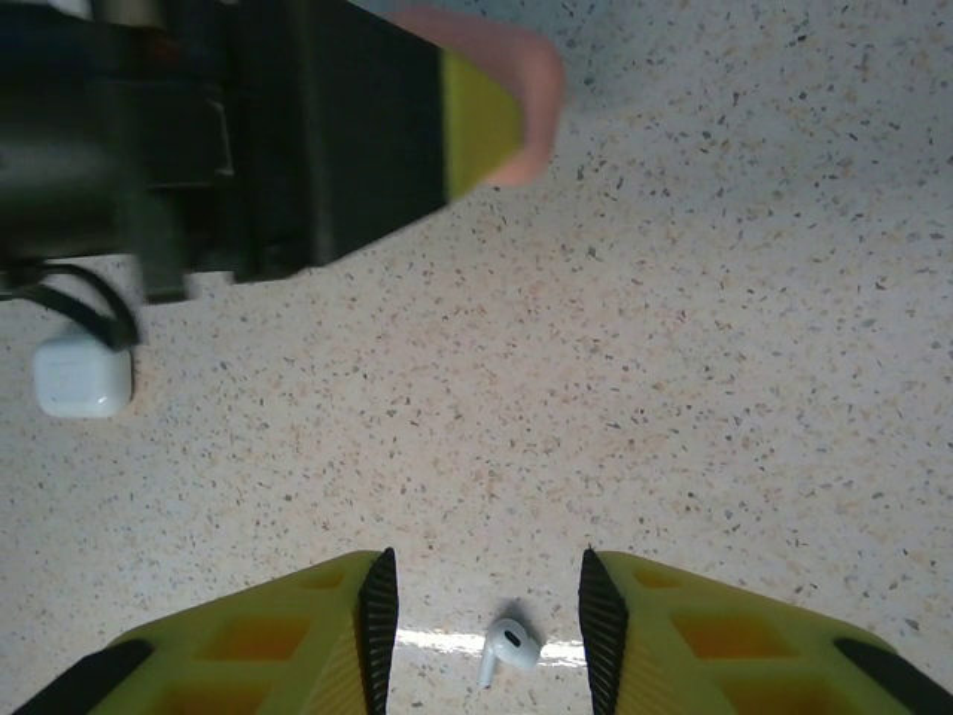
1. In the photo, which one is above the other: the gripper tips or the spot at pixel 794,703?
The gripper tips.
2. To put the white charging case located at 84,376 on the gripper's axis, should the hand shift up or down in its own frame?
Down.
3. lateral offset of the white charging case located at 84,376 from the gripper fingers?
207 millimetres to the left.
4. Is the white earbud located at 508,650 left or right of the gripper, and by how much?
10 millimetres to the right.
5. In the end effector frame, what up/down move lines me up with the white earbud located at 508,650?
134 millimetres down.
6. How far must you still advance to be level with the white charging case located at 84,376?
197 millimetres.
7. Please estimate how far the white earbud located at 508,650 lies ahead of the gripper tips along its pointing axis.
90 millimetres.
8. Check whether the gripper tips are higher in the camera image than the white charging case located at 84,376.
No.
